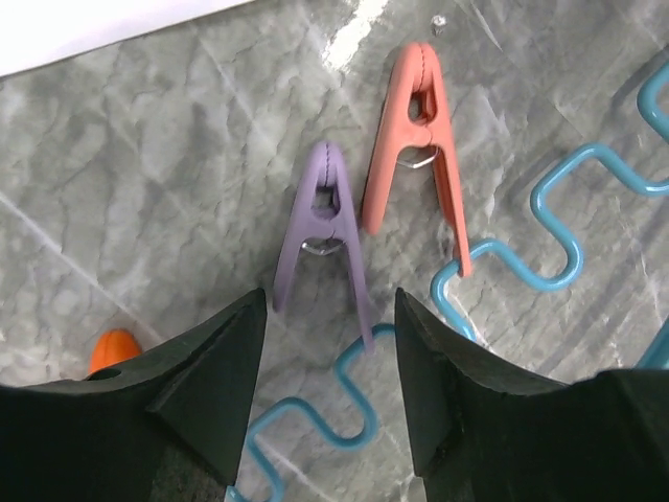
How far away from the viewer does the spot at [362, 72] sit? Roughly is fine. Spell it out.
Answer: Thirteen centimetres.
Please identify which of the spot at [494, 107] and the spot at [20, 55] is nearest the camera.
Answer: The spot at [20, 55].
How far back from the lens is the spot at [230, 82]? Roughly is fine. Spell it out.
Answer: Twelve centimetres.
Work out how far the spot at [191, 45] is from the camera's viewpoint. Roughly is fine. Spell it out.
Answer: Eleven centimetres.
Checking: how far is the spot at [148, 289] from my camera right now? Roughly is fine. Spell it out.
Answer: Fourteen centimetres.
